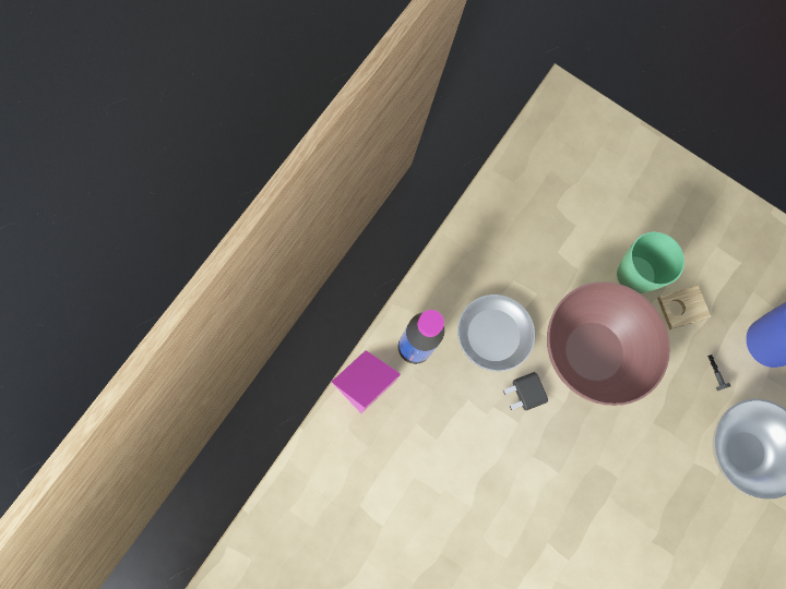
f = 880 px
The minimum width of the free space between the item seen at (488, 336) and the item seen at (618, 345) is 2.2 centimeters.
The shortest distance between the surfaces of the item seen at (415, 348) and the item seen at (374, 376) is 2.8 centimeters.
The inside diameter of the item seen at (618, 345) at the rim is 15.9 centimeters.
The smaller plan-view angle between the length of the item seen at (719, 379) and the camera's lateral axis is 71°.
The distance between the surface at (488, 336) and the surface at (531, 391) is 9.3 centimeters.
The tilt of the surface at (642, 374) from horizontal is 52°.
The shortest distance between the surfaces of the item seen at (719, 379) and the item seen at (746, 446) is 2.9 centimeters.
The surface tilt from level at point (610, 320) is 42°.
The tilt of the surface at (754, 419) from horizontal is 42°.
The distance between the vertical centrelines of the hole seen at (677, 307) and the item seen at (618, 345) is 13.8 centimeters.
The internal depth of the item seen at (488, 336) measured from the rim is 1.4 centimeters.
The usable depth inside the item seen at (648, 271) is 7.2 centimeters.
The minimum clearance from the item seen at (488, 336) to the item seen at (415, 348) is 3.3 centimeters.
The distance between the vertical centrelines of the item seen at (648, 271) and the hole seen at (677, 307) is 7.2 centimeters.
